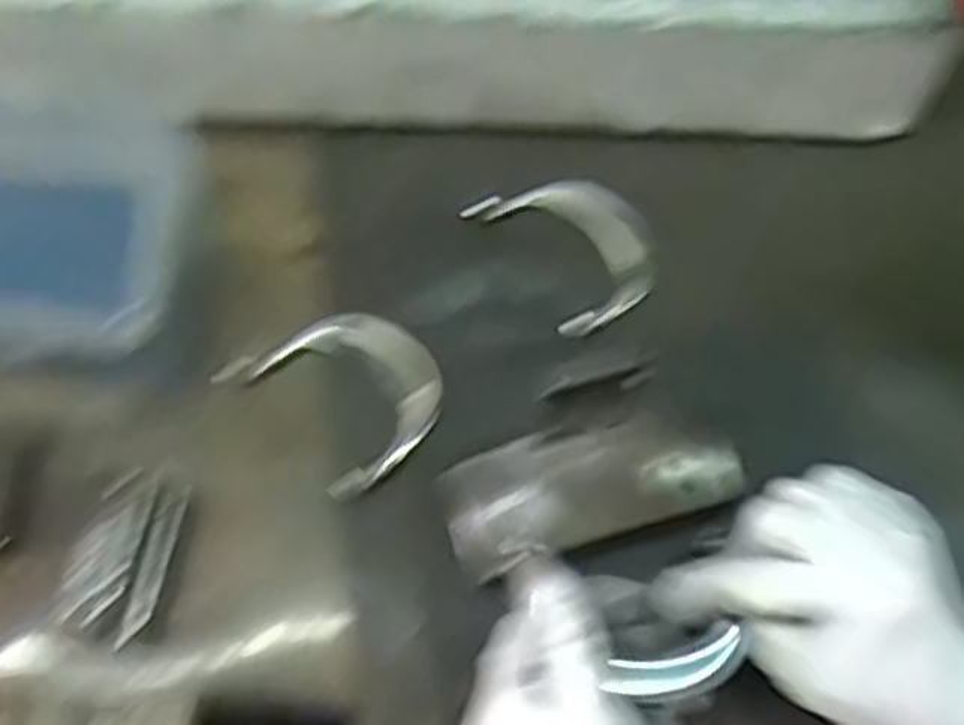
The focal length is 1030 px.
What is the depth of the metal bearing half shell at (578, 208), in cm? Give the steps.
Endpoints: (493, 195), (606, 326)
Real size ≈ 8.9 cm
Size in pixels = √((606 - 493)² + (326 - 195)²) = 173 px
Distance from the camera = focal length × real size / size in pixels = 1030 × 8.9 / 173 = 53.0 cm
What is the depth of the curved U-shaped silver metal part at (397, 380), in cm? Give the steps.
Endpoints: (237, 358), (373, 487)
Real size ≈ 9.0 cm
Size in pixels = √((373 - 237)² + (487 - 358)²) = 187 px
Distance from the camera = focal length × real size / size in pixels = 1030 × 9.0 / 187 = 49.6 cm
